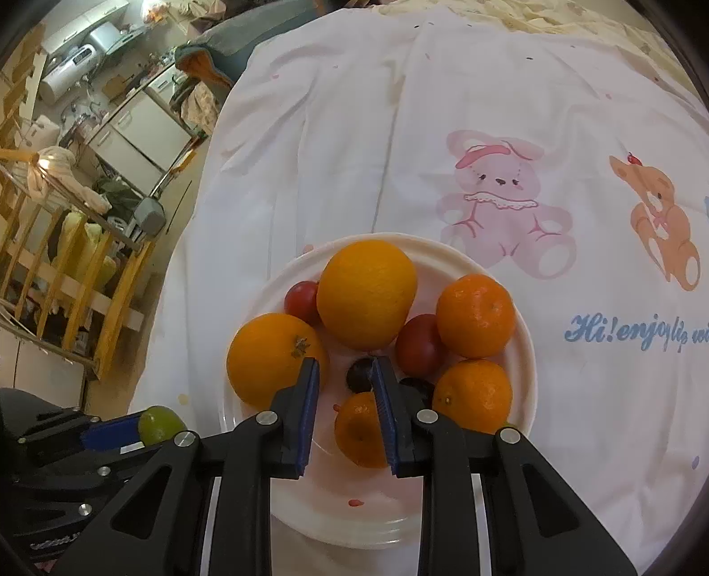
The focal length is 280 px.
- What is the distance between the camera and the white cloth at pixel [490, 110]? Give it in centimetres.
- Close to 22.1 cm.
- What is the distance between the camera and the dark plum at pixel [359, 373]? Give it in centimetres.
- Close to 16.3 cm.
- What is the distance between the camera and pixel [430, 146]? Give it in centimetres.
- Close to 22.6 cm.
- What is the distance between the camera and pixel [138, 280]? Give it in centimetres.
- Close to 102.9 cm.
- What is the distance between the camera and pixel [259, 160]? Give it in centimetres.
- Close to 27.9 cm.
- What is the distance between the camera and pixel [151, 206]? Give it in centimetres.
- Close to 139.5 cm.
